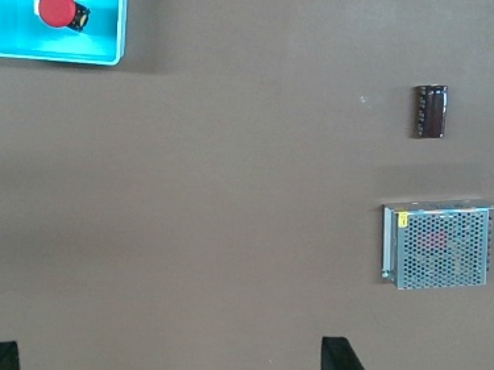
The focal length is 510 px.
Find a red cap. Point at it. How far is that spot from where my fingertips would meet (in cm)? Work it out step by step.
Where the fingertips would meet: pixel (173, 351), depth ≈ 16.4 cm
Red cap: pixel (57, 7), depth ≈ 52.3 cm
Forward = object depth - fingertip depth = 52.3 - 16.4 = 35.9 cm
Right of the fingertips ≈ -14.2 cm
Down from the fingertips ≈ -21.8 cm
Distance = √(forward² + right² + down²) = √(35.9² + (-14.2)² + (-21.8)²) = 44.3 cm
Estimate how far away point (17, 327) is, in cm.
67.1
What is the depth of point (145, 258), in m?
0.654
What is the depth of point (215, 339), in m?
0.673
